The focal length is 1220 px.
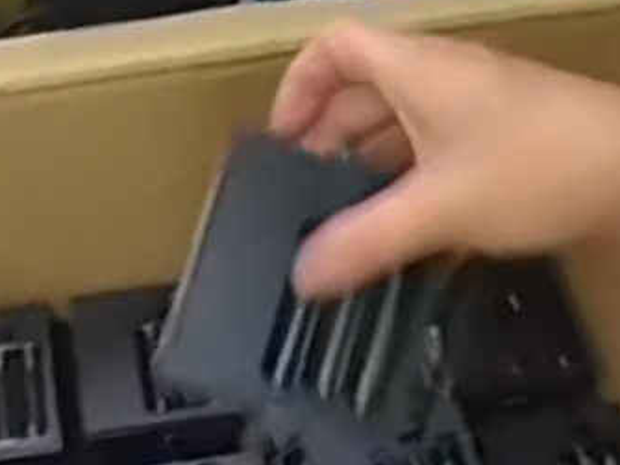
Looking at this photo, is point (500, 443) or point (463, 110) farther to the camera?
point (500, 443)

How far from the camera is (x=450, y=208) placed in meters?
0.363

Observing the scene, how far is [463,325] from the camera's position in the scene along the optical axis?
26.58 inches

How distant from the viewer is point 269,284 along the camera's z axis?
0.390 meters

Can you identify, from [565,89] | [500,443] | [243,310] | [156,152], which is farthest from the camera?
[500,443]

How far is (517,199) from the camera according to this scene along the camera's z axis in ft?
1.158

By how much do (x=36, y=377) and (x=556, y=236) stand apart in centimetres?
33.3

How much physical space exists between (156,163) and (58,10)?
6.29 inches

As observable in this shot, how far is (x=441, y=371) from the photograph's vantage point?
61.1 cm

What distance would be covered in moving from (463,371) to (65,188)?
0.236 meters

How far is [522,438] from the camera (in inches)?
25.58

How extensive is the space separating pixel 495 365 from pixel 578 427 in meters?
0.055

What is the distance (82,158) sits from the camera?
1.857 ft

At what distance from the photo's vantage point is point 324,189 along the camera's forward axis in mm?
393

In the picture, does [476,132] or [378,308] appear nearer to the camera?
[476,132]

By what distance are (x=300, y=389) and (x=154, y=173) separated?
0.211 m

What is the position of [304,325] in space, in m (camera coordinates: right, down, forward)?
(-0.002, 0.031, 0.401)

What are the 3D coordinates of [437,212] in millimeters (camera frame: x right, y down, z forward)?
(38, -6, 366)

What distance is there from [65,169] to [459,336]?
0.238 meters

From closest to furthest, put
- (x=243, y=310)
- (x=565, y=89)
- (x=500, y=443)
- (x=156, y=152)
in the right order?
(x=565, y=89)
(x=243, y=310)
(x=156, y=152)
(x=500, y=443)

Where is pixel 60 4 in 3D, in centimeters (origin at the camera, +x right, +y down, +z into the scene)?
(-14.1, -12.8, 68.5)

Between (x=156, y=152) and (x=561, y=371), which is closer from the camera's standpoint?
(x=156, y=152)

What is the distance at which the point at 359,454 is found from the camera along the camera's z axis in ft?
1.891
